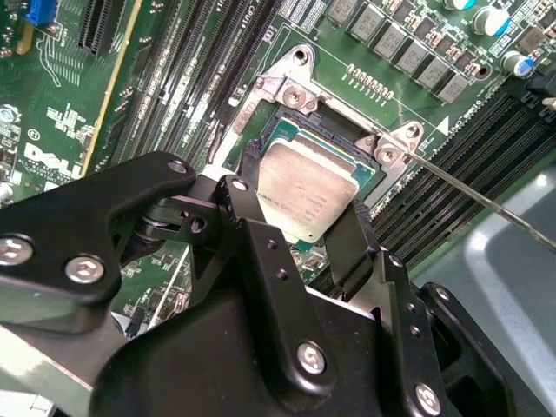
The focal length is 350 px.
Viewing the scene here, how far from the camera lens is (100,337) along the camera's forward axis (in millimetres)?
62

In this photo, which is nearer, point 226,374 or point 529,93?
point 226,374

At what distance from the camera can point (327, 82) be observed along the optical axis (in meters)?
0.133

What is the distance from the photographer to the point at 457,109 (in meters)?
0.138

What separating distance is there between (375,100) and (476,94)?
0.039 metres

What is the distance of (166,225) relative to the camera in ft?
0.343

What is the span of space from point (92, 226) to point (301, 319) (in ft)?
0.156

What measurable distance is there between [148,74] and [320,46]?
0.066 metres

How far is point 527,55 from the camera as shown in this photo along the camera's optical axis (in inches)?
4.93

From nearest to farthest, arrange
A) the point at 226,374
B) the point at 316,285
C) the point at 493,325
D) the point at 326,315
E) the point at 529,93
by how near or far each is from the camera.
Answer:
the point at 226,374
the point at 326,315
the point at 529,93
the point at 493,325
the point at 316,285

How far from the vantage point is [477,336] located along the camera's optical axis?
101mm

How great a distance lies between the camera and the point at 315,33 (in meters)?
0.123

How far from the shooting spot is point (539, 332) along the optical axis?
13.0 cm

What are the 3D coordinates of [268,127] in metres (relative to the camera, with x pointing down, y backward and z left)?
(-0.032, -0.142, 0.003)

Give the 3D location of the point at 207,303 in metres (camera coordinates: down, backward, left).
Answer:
(0.021, -0.073, 0.015)

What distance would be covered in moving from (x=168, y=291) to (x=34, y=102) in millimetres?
119

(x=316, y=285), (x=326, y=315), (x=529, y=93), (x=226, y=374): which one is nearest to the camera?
(x=226, y=374)

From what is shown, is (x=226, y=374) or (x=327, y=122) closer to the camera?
(x=226, y=374)

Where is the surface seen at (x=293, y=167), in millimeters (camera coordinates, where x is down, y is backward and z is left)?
(-16, -143, -7)

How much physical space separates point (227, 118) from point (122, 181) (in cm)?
6.3

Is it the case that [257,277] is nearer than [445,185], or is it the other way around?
[257,277]

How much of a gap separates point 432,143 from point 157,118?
0.381ft

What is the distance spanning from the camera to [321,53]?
5.01 inches
